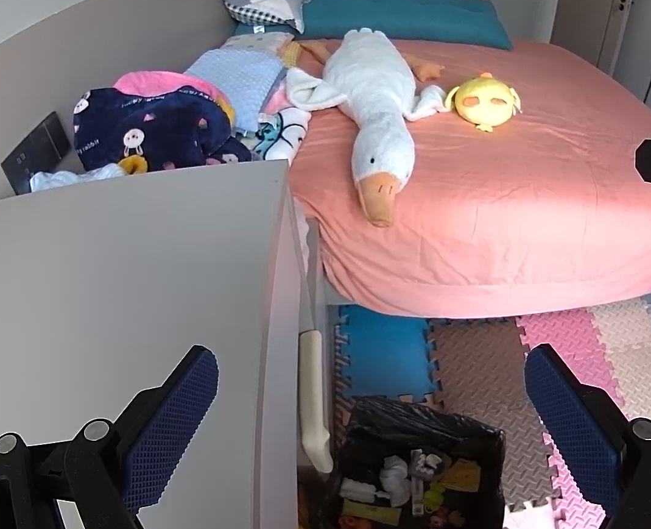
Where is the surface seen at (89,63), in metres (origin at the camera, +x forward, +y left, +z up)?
(0.609, 0.528, 0.418)

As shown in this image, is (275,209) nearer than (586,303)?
Yes

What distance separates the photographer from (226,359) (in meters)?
0.238

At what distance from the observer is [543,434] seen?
2.633ft

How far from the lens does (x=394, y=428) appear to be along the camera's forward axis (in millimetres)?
740

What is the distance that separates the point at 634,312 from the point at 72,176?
5.349 ft

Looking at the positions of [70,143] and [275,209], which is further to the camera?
[70,143]

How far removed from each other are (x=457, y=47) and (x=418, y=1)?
33.1 centimetres

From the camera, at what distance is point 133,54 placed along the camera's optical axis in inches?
30.54

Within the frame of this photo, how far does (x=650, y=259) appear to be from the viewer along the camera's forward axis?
832mm

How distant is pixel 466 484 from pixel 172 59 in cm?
144.8

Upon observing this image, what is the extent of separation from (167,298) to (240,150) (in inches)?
17.28

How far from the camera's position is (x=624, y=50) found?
1.648 m

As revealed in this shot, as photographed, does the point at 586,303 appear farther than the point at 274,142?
Yes

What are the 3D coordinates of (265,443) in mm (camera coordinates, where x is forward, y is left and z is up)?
(213, 40, -110)

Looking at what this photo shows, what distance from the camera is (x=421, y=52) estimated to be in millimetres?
1423

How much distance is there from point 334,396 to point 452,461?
353 millimetres

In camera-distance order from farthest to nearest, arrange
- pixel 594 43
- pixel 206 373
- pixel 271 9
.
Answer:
pixel 594 43 → pixel 271 9 → pixel 206 373

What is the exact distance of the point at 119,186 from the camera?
0.385 m

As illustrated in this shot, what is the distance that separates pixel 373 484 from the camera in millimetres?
766

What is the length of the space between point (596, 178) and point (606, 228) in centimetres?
14.1

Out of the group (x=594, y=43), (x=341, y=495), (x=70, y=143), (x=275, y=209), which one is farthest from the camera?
(x=594, y=43)

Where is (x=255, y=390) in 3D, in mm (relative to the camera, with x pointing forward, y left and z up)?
(223, 45, -78)
